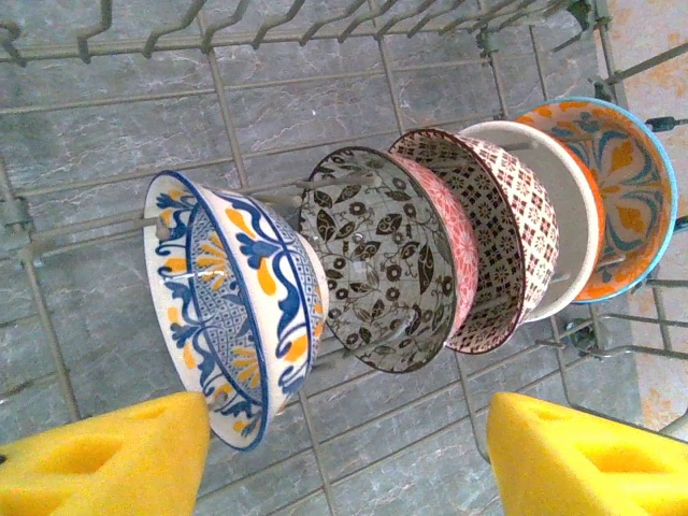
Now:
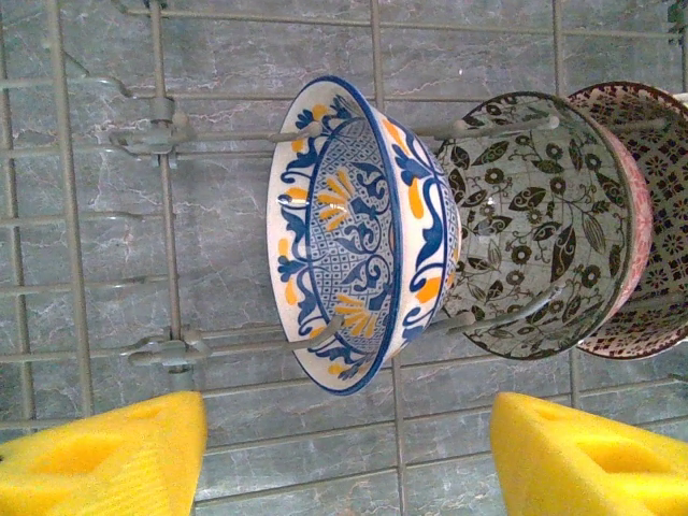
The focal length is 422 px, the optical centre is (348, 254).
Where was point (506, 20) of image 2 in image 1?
[346, 59]
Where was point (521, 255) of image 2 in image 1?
[394, 273]
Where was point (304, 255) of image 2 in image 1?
[195, 318]
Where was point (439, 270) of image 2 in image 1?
[303, 329]
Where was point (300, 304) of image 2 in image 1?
[200, 366]
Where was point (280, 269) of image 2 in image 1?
[174, 336]
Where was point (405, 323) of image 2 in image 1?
[281, 383]
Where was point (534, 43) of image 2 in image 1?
[375, 76]
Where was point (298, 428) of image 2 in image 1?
[227, 477]
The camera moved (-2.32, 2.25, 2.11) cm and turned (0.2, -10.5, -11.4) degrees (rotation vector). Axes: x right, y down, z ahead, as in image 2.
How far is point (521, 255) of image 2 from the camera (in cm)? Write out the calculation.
Match in image 1: (394, 273)
Lens distortion: small
Corrected for the turn = (394, 273) rotated by (-0.2, 10.5, 11.4) degrees = (469, 292)
Shift in x = 469 − 521 = -52 px
Pixels from centre = 469 − 348 = 121 px
Depth = (focal length × move right − pixels from centre × move ahead) ÷ shift = (422 × (-2.32) − 121 × 2.11) ÷ (-52) = (-979.04 − 255.31) ÷ (-52) = -1234.35 ÷ (-52) = 23.7 cm
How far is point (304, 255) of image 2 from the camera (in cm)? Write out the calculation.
Match in image 1: (195, 318)
Lens distortion: small
Corrected for the turn = (195, 318) rotated by (-0.2, 10.5, 11.4) degrees = (268, 294)
Shift in y = 294 − 255 = 39 px
Pixels from centre = 294 − 254 = 40 px
Depth = (focal length × move down − pixels from centre × move ahead) ÷ shift = (422 × 2.25 − 40 × 2.11) ÷ 39 = (949.5 − 84.4) ÷ 39 = 865.1 ÷ 39 = 22.2 cm
